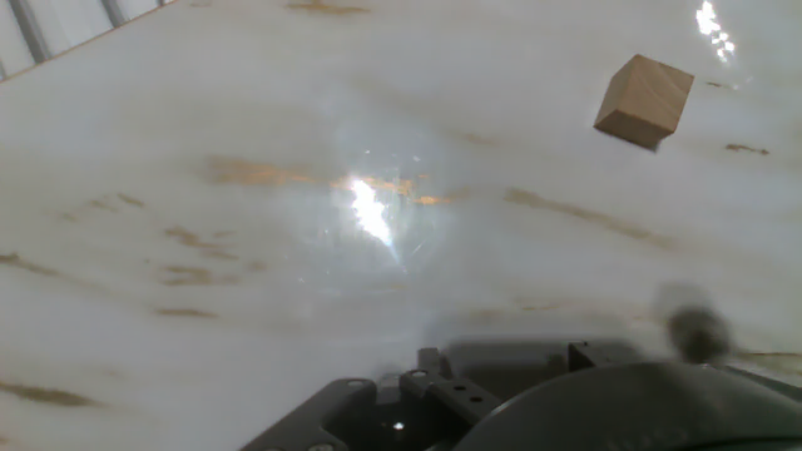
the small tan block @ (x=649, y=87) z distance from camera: 10.3 inches.
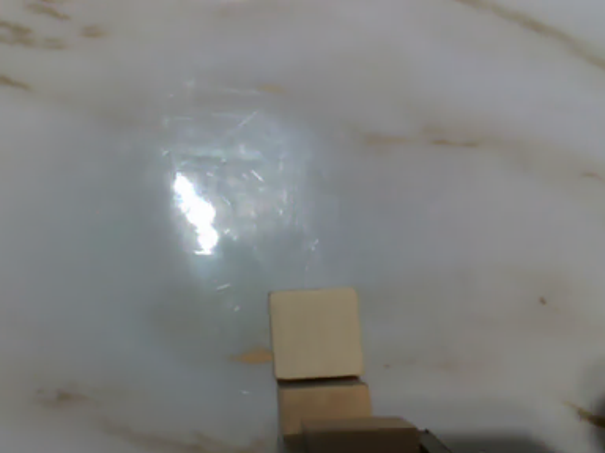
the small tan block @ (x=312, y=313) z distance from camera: 9.3 inches.
